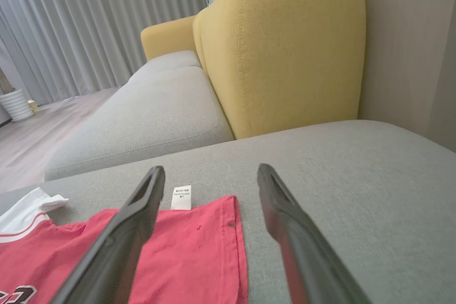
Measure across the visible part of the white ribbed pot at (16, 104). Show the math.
Real span ≈ 28.2 cm
Endpoints: (6, 110), (26, 99)
Span in the image = sqrt((26 - 6)^2 + (110 - 99)^2) = 23 px
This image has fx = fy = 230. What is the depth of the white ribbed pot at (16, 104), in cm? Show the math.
Distance from the camera = focal length * real span / span in the image = 230 * 28.2 / 23 = 282.0 cm
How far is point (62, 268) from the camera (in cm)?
25.2
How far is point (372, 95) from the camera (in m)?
0.547
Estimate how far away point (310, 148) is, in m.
0.382
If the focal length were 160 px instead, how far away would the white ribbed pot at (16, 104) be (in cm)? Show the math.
Distance from the camera = focal length * real span / span in the image = 160 * 28.2 / 23 = 196.2 cm
